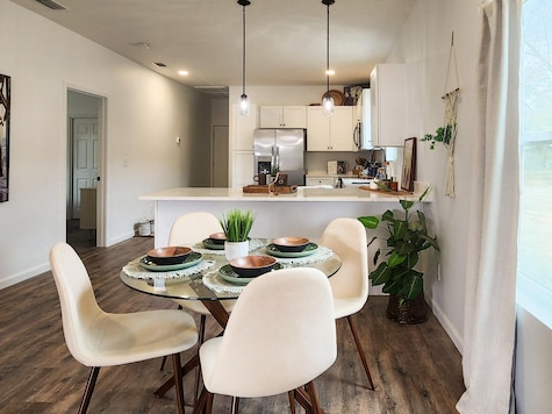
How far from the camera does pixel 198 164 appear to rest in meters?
8.69

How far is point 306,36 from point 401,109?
4.86ft

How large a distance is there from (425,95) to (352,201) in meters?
1.05

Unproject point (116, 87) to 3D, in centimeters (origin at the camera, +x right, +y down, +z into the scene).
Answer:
(-218, -163, 542)

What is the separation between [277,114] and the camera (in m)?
6.90

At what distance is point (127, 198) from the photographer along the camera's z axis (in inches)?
230

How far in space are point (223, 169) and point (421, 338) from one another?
22.8ft

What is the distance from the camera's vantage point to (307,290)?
1.21 m

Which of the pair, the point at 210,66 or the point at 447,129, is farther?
the point at 210,66

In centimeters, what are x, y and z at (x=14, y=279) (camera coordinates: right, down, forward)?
(-250, 69, 375)

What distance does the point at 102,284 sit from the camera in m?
3.81

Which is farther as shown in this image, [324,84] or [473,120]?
[324,84]

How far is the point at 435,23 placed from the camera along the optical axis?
3092 millimetres

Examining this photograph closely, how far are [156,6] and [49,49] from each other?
1.34 metres

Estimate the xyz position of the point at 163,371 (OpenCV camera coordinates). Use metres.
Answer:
(-0.63, 0.92, 2.21)

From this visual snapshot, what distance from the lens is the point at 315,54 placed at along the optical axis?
5226mm

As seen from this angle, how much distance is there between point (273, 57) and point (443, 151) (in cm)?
326

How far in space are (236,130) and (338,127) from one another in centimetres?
176

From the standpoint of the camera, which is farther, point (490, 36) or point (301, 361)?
point (490, 36)

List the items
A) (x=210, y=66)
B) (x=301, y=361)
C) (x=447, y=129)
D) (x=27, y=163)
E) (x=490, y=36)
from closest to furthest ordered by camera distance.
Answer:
1. (x=301, y=361)
2. (x=490, y=36)
3. (x=447, y=129)
4. (x=27, y=163)
5. (x=210, y=66)

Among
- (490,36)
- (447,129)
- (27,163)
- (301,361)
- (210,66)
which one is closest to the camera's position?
(301,361)

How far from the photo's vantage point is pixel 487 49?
1867 mm

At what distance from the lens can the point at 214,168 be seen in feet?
29.9
